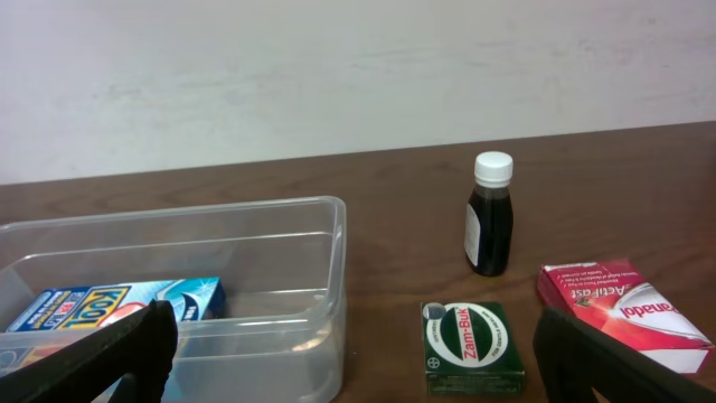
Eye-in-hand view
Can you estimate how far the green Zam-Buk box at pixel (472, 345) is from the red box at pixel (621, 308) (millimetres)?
108mm
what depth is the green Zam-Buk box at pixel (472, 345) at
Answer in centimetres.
25.0cm
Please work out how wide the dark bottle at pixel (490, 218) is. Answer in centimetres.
3.9cm
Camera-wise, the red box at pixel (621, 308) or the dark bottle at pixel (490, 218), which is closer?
The red box
